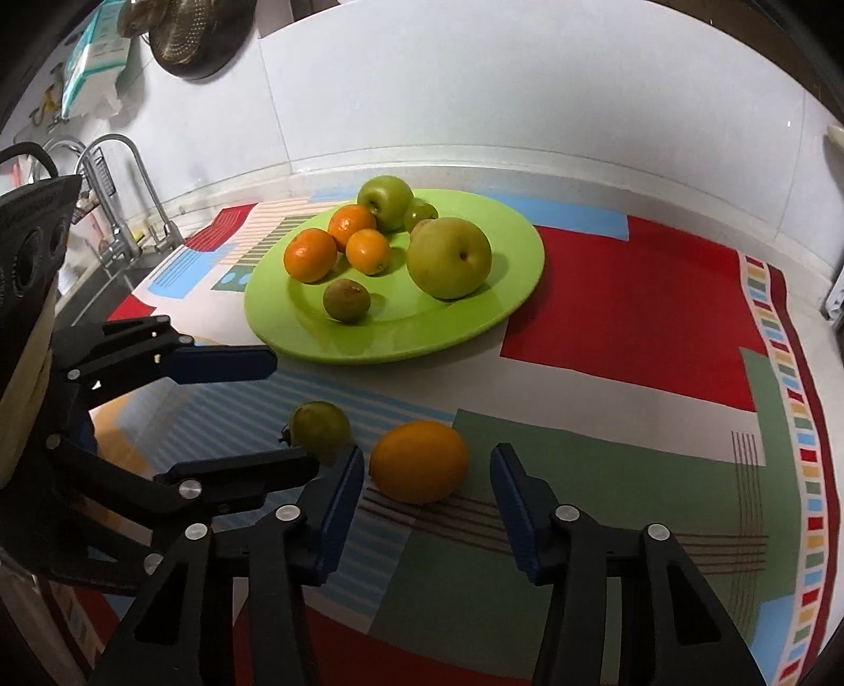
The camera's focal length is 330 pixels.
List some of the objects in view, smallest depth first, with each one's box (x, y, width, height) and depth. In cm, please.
yellow-orange oval fruit: [369, 421, 100, 83]; 11.0 cm
green apple: [406, 217, 86, 83]; 16.6 cm
small green fruit: [323, 279, 48, 45]; 17.8 cm
green plate: [245, 189, 299, 175]; 18.0 cm
yellow-orange oval fruit: [346, 229, 45, 47]; 20.7 cm
green apple: [403, 197, 36, 36]; 23.3 cm
green apple: [357, 175, 57, 58]; 23.5 cm
metal faucet: [74, 133, 110, 118]; 37.0 cm

